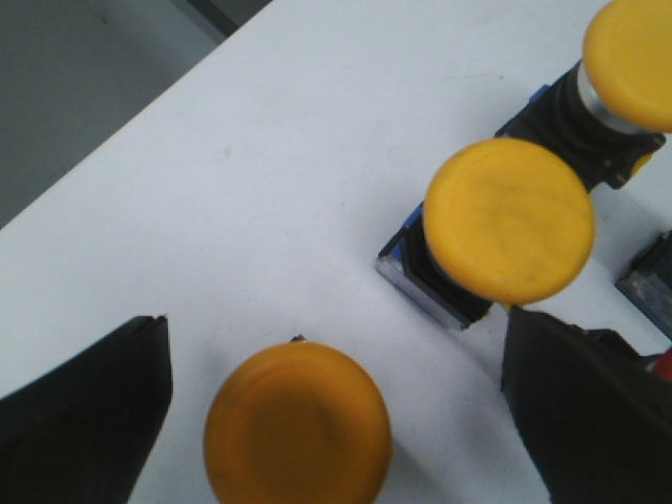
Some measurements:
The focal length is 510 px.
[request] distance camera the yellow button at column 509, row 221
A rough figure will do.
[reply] Around 11 cm
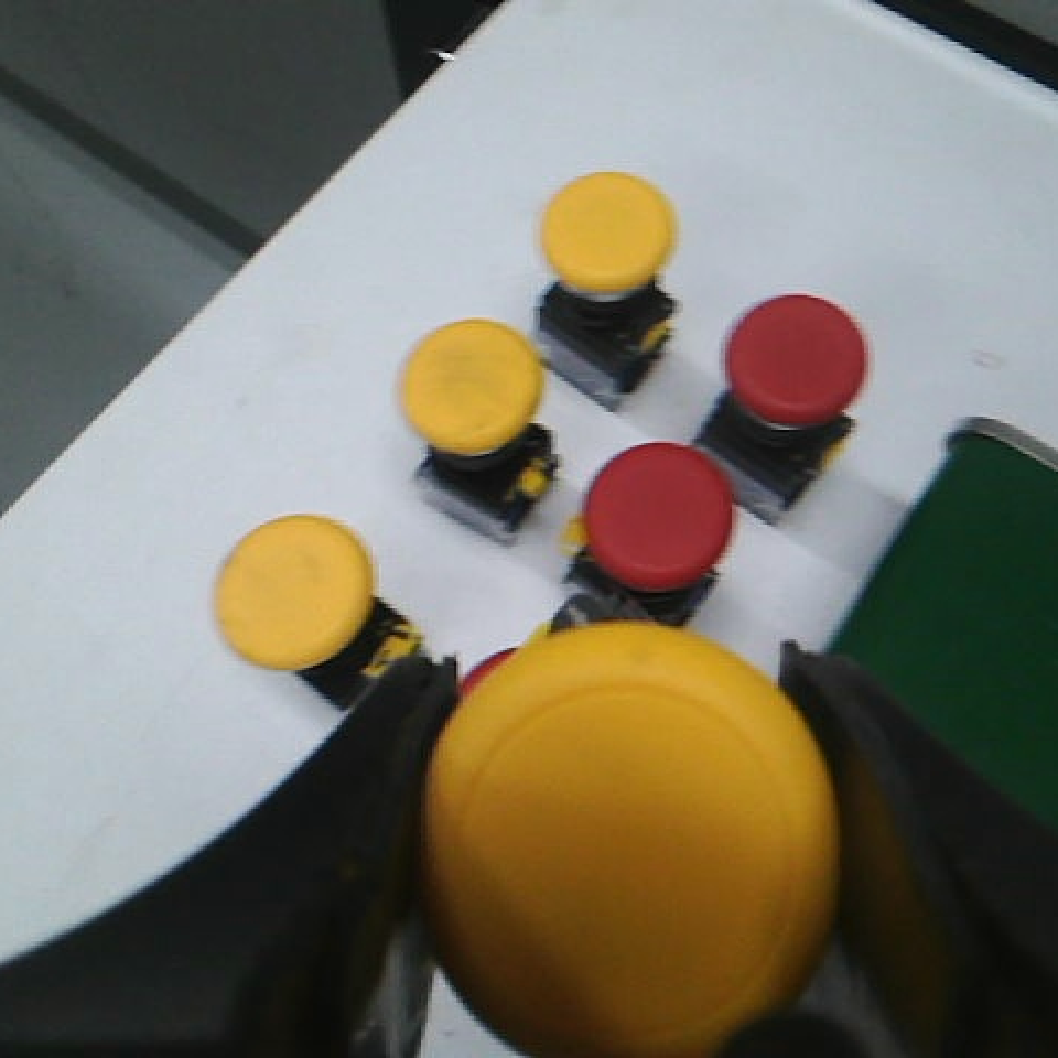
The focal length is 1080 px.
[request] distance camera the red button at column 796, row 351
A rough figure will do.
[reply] Around 28 cm
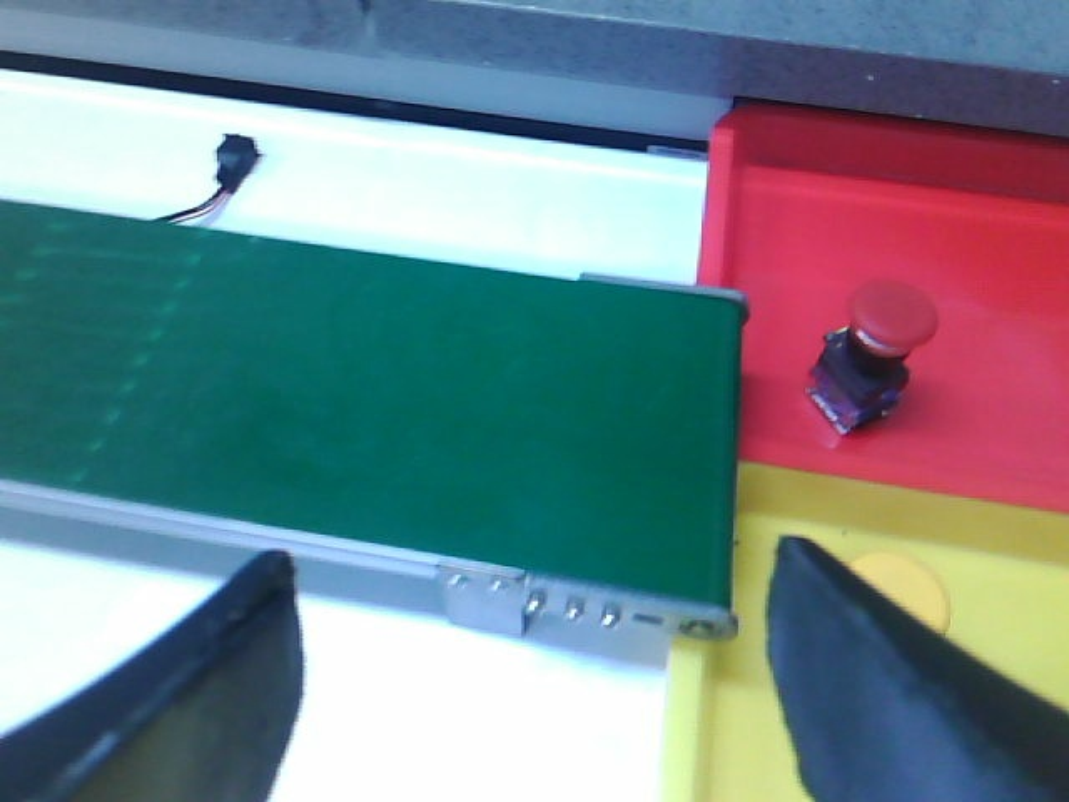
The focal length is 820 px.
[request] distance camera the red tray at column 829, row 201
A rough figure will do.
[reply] Around 51 cm
